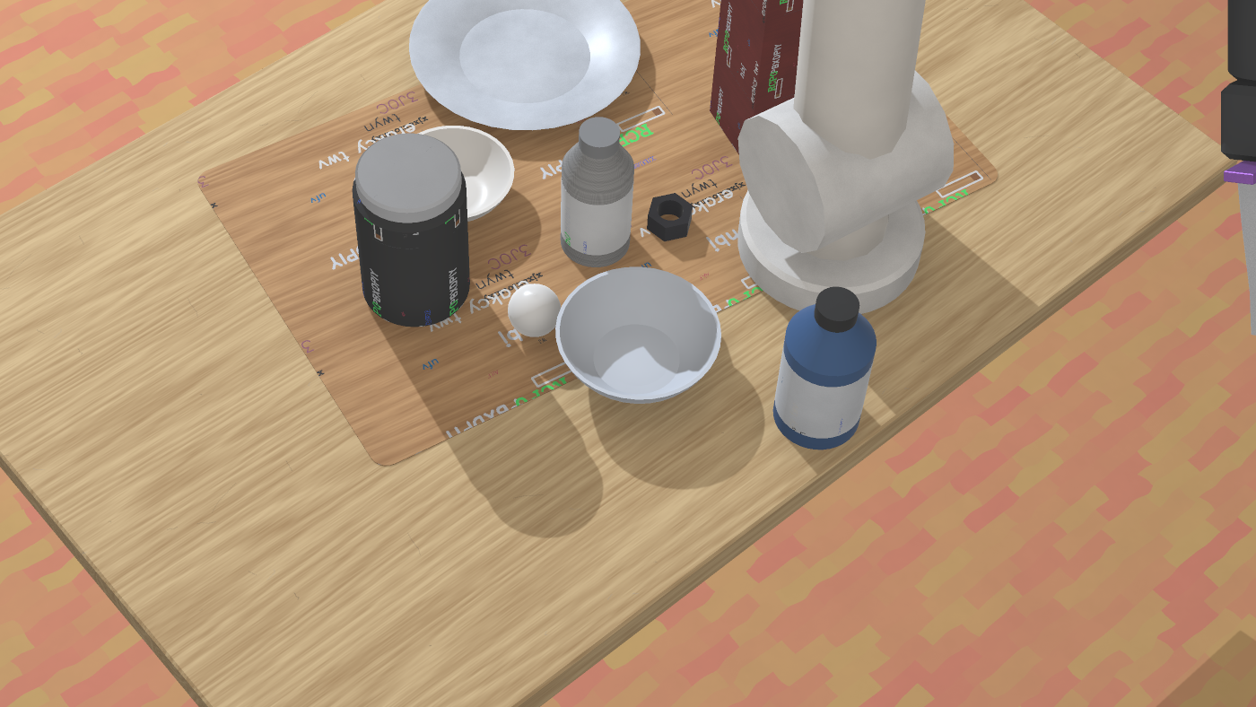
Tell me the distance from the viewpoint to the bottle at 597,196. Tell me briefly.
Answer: The depth at the bottle at 597,196 is 1.53 m.
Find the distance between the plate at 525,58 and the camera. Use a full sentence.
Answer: The distance between the lens and the plate at 525,58 is 1.72 m.
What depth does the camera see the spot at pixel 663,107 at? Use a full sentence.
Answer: The distance from the camera to the spot at pixel 663,107 is 1.70 m.
